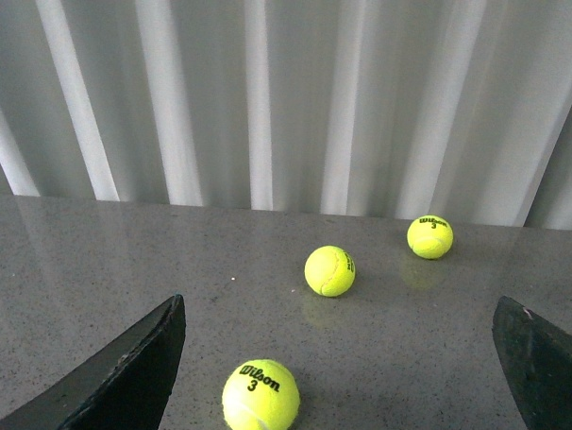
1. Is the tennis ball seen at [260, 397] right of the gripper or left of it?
left
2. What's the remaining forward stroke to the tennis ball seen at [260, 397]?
0.124 m
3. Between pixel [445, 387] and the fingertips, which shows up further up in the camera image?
the fingertips
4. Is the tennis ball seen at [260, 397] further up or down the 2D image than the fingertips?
down
